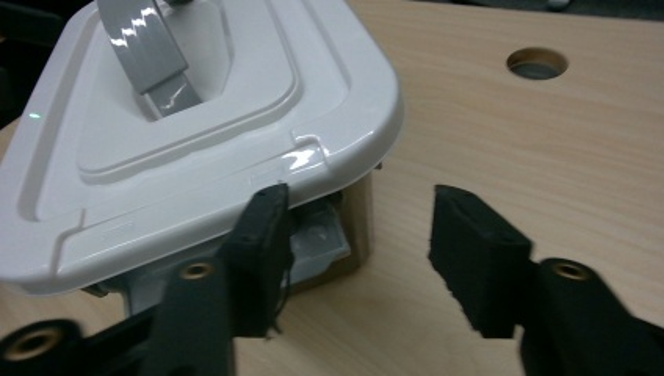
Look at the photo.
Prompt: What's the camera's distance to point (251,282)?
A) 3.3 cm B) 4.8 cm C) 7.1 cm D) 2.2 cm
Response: C) 7.1 cm

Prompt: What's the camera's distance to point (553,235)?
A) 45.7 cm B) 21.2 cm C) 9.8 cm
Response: B) 21.2 cm

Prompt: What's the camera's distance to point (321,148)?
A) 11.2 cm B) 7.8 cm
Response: A) 11.2 cm

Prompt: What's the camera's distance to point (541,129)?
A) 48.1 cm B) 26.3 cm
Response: B) 26.3 cm

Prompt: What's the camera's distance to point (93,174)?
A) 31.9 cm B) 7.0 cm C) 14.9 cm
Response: C) 14.9 cm

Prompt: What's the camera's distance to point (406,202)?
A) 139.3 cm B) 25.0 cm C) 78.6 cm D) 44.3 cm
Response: B) 25.0 cm

